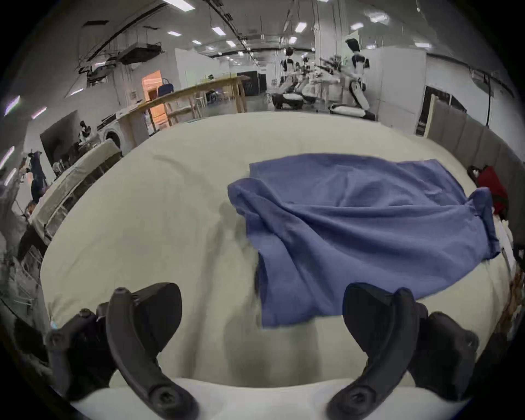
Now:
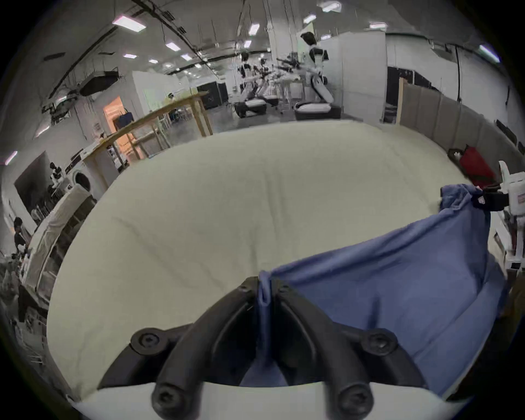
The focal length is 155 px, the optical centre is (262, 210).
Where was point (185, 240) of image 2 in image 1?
[224, 170]
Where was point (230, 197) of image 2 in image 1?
[269, 149]
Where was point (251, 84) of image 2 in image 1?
[291, 78]
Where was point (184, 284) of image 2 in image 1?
[217, 197]
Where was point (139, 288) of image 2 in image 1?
[167, 201]
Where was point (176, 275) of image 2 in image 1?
[210, 191]
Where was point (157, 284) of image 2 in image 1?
[188, 197]
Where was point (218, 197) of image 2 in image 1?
[257, 148]
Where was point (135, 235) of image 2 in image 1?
[171, 167]
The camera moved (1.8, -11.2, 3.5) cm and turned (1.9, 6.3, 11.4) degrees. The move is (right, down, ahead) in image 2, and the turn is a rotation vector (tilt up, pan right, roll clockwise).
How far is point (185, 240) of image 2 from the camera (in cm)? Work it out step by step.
Same point in image 1: (224, 170)
Lens distortion: too large to triangulate
Depth by eye ≈ 27.2 cm
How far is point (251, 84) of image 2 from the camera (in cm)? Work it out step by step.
Same point in image 1: (291, 78)
Lens distortion: too large to triangulate
Depth by eye ≈ 257.0 cm
